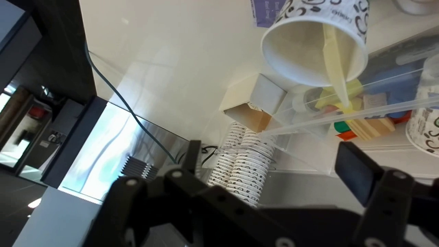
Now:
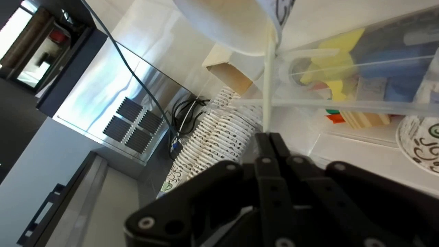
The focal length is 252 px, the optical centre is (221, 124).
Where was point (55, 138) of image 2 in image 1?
[54, 212]
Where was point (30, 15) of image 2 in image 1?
[8, 97]
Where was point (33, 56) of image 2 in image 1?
[12, 135]
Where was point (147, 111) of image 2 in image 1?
[151, 167]
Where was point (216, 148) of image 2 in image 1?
[240, 184]
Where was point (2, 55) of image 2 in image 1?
out of view
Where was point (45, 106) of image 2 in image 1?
[50, 178]
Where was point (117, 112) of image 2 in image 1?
[121, 172]
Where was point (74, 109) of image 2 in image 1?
[78, 176]
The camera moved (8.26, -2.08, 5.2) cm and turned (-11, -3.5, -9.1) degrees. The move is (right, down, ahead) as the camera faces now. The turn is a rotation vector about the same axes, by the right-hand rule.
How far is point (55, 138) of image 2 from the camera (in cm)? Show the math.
Match in image 1: (54, 212)
Lens distortion: small
Corrected for the turn = (54, 212) rotated by (11, 3.5, 9.1) degrees = (74, 135)
Parallax in x = 74 − 55 = 19 px
Pixels from centre = 74 − 221 = -147 px
Depth = (focal length × move right − pixels from centre × move ahead) ÷ parallax = (252 × 8.26 − (-147) × 5.2) ÷ 19 = (2081.52 − (-764.4)) ÷ 19 = 2845.92 ÷ 19 = 149.8 cm
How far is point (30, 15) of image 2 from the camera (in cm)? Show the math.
Match in image 1: (8, 97)
Lens distortion: small
Corrected for the turn = (8, 97) rotated by (11, 3.5, 9.1) degrees = (34, 16)
Parallax in x = 34 − 30 = 4 px, too small to triangulate
Estimated depth ≈ 517.2 cm
